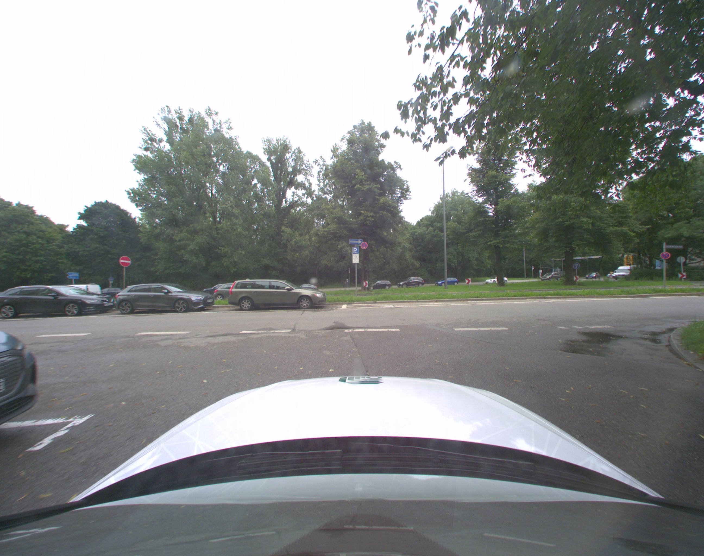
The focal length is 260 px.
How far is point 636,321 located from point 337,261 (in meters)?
42.6

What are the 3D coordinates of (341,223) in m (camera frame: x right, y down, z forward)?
(-1.32, -4.44, 22.49)

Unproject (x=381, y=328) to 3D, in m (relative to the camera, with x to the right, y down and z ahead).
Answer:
(0.75, 1.55, 7.99)

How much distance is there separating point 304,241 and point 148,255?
2594 centimetres

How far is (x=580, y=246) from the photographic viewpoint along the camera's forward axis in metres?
28.4

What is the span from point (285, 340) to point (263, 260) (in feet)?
147

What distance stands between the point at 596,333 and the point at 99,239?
5721 centimetres

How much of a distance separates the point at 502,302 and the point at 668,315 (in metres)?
5.84

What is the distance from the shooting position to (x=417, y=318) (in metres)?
9.59

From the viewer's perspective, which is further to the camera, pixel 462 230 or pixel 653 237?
pixel 653 237

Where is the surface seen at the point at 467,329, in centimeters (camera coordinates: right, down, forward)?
(323, 151, 768)

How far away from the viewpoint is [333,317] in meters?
10.4

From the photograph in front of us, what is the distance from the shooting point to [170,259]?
4289cm

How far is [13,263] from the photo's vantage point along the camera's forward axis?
126 ft

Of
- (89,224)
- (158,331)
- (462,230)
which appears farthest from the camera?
(89,224)

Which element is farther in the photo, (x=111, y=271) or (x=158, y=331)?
(x=111, y=271)

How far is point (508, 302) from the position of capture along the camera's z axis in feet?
46.2

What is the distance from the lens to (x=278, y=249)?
4959 centimetres

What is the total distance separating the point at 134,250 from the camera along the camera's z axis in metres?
44.0

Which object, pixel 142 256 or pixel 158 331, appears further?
pixel 142 256

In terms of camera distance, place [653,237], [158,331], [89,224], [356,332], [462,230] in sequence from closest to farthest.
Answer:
1. [356,332]
2. [158,331]
3. [462,230]
4. [653,237]
5. [89,224]

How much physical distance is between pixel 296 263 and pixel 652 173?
50.9 meters

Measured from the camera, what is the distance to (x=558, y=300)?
14265 mm
